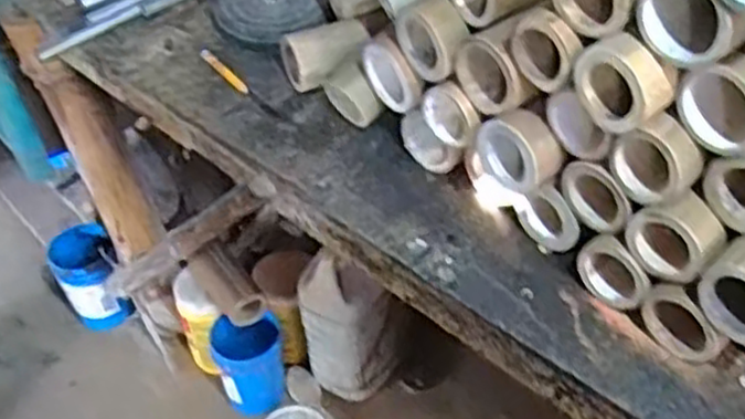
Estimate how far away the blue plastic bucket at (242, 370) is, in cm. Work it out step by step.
Edges: (263, 313), (263, 414)
Physical size ≈ 13.2 cm
Size in the image = 414 − 313 = 101 px
Focal length ≈ 820 px
Depth = focal length × physical size ÷ size in the image = 820 × 13.2 ÷ 101 = 107.2 cm
